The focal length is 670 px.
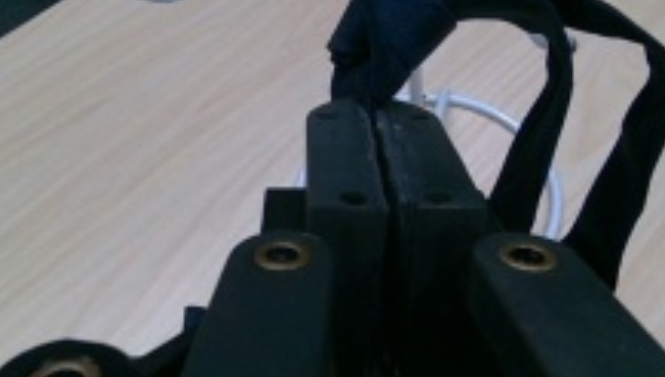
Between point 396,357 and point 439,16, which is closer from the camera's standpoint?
point 396,357

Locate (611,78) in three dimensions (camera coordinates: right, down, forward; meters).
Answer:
(0.161, -0.064, 0.383)

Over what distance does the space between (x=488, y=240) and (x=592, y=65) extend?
0.346 meters

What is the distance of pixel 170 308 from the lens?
333 millimetres

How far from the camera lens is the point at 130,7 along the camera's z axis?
18.29 inches

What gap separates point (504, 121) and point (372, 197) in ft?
0.976

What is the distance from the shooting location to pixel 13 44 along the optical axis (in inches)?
17.94

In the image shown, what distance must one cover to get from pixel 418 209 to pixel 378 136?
0.032 metres

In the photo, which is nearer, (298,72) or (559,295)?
(559,295)

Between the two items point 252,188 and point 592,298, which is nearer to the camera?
point 592,298

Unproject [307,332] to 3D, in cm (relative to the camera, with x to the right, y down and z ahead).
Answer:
(-0.2, 1.4, 6.5)

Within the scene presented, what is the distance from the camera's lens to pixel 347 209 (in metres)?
0.085

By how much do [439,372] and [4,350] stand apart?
1.000 feet

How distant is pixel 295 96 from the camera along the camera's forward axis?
401mm

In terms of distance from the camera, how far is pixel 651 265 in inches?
12.54

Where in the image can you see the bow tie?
(399, 19)

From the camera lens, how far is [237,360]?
6.1cm

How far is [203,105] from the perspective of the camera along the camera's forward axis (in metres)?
0.404
